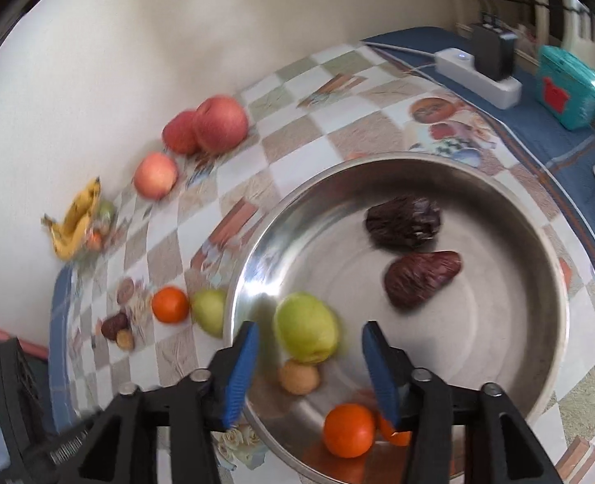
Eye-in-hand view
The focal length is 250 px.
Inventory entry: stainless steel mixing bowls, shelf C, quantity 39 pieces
Need to know if the spot at pixel 303,122 is further from the camera than the spot at pixel 494,161. (Y/N)
Y.
From the camera, how far is the green fruit at 305,328, in meters?
0.139 m.
Please determine whether the spot at pixel 266,427 is closer to the camera than the spot at pixel 467,213. (Y/N)
Y.
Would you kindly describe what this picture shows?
A pair of black grippers with blue fingertips reaches over a large metal bowl holding several fruits, on a table with a checkered cover and more fruit around it.
Which one is more distant from the lens: the spot at pixel 309,284 or the spot at pixel 389,329?
The spot at pixel 309,284.
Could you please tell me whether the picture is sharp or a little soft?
A little soft
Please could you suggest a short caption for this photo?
Robot grippers over a bowl of fruit
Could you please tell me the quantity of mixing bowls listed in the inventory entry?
39 pieces
